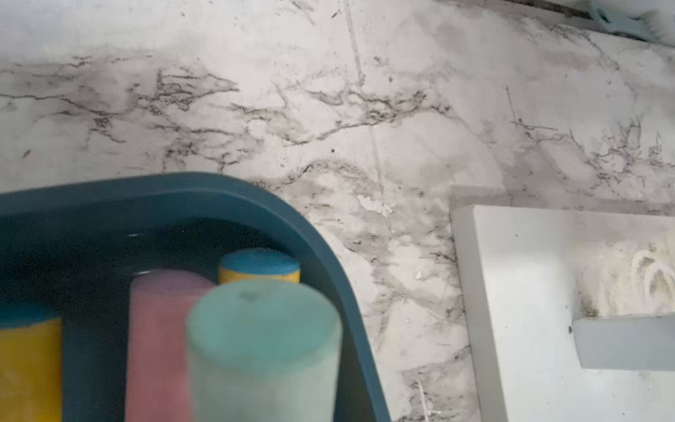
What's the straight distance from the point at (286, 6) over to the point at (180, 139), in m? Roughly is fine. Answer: 0.10 metres
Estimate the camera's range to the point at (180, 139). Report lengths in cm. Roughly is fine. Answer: 19 centimetres
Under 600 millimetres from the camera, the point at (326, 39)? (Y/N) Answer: Y
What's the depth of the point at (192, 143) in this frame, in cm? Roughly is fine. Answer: 19 centimetres
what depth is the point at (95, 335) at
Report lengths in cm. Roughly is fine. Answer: 15 centimetres
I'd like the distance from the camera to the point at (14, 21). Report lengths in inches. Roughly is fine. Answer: 6 inches
